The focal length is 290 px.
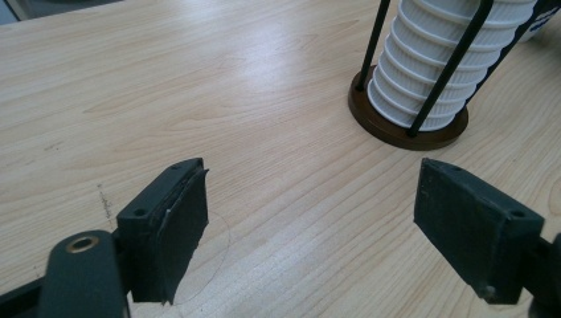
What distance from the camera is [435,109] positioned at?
219mm

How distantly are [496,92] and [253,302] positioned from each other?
315 mm

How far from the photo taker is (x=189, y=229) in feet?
0.272

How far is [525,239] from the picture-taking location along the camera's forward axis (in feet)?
0.209

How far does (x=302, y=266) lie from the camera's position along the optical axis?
17.6cm

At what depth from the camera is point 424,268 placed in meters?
0.180

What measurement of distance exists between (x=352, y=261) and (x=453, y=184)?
4.52 inches

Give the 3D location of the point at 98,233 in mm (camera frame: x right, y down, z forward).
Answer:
(-41, 17, 64)

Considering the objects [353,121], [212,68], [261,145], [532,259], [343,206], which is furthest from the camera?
[212,68]

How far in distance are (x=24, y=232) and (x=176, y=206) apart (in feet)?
0.562

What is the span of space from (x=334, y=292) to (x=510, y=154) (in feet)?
0.655

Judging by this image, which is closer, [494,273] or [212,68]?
[494,273]

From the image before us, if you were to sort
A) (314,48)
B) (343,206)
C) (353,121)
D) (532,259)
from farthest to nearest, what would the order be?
(314,48)
(353,121)
(343,206)
(532,259)

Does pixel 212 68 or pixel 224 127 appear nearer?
pixel 224 127

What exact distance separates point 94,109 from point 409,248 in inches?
10.62

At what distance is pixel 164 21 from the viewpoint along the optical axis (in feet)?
1.105

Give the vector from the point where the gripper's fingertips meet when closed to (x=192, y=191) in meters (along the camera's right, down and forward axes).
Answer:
(-0.035, 0.002, -0.030)

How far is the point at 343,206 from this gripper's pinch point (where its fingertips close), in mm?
99

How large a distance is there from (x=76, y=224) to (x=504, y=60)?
0.452 meters

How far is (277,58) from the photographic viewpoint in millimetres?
305

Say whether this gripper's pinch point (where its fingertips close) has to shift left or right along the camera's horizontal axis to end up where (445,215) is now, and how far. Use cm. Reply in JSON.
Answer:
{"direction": "right", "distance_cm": 3.8}

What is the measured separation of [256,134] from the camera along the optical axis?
0.238 m

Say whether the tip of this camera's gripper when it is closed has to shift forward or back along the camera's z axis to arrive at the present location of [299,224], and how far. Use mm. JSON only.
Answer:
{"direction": "forward", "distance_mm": 79}

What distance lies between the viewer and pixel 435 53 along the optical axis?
0.612 ft

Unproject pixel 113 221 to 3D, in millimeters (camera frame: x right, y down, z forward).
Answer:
(-109, 41, 184)

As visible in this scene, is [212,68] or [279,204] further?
[212,68]

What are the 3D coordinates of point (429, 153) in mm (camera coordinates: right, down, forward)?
(124, -5, 239)
